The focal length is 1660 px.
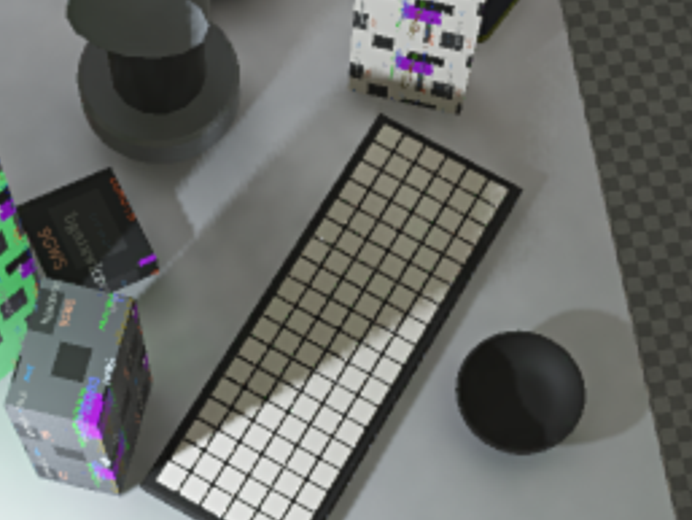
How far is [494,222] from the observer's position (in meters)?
1.306

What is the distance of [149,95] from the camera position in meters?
1.282

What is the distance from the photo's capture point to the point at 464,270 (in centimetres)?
128.8

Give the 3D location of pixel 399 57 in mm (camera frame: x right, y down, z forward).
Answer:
(42, -154, 1299)

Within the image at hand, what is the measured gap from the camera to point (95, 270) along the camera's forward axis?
126.0 centimetres

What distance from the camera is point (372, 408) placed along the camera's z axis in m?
1.237

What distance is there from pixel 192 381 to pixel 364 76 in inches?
11.07

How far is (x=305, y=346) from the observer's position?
1255mm

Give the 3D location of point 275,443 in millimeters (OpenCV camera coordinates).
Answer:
(-52, 135, 1223)

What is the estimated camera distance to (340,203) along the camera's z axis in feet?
4.276

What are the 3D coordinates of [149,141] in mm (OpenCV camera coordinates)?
(-151, -91, 1299)

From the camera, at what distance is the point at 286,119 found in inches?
53.14

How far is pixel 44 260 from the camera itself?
49.69 inches
